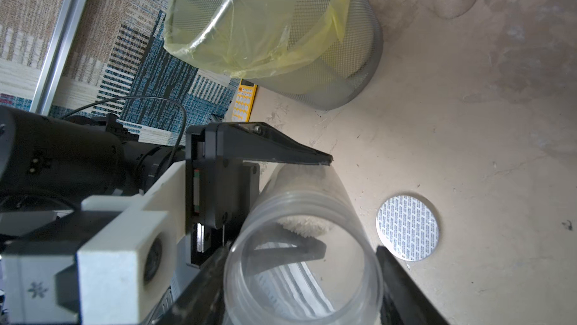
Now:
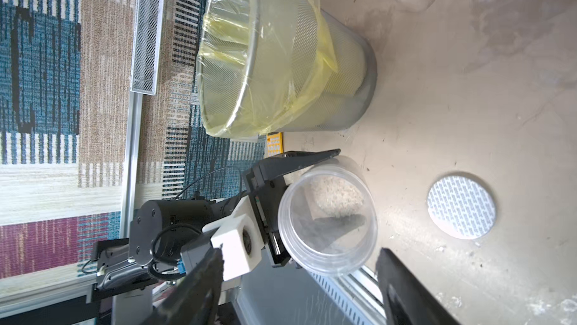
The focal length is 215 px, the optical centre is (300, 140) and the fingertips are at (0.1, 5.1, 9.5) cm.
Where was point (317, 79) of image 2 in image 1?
[318, 40]
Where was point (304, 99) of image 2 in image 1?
[295, 56]
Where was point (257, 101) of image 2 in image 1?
[239, 31]
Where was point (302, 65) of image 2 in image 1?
[307, 14]
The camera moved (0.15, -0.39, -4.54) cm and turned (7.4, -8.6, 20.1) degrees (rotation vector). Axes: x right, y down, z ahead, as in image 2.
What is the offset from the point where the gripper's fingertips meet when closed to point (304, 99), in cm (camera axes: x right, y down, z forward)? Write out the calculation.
Same point in image 1: (295, 56)
Lens distortion: small, but non-square pixels can throw off triangulation
Depth ≈ 32.2 cm
Right of the camera ≈ 0.5 cm
Down from the camera ≈ -5.7 cm
Offset = (right, down, depth) - fingertips = (0.5, -5.7, 32.2) - (0.1, 5.1, 9.5) = (0.4, -10.8, 22.7) cm
Between the fingers? no
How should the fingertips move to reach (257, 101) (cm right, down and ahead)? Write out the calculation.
Same point in image 1: (239, 31)
Lens distortion: small, but non-square pixels can throw off triangulation
Depth ≈ 28.0 cm
Right of the camera ≈ -5.6 cm
Down from the camera ≈ -4.7 cm
Offset = (right, down, depth) - fingertips = (-5.6, -4.7, 28.0) - (0.1, 5.1, 9.5) = (-5.7, -9.8, 18.5) cm
Between the fingers? no
